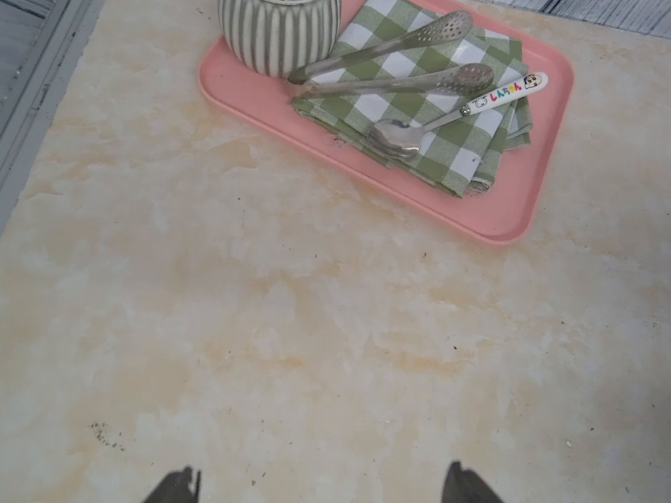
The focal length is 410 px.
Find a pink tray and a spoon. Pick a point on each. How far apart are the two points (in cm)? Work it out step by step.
Pink tray: pixel (495, 215), depth ~ 33.5 cm
Spoon: pixel (450, 26), depth ~ 36.7 cm
Difference in the image plane ~ 16.4 cm
Depth difference = 36.7 - 33.5 = 3.2 cm
Straight-line distance = sqrt(difference in the image plane**2 + depth difference**2) = sqrt(16.4**2 + 3.2**2) = 16.7 cm
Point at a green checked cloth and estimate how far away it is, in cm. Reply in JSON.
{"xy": [462, 150], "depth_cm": 33.8}
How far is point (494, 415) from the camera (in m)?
0.28
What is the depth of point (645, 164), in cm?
37.1
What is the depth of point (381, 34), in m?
0.38
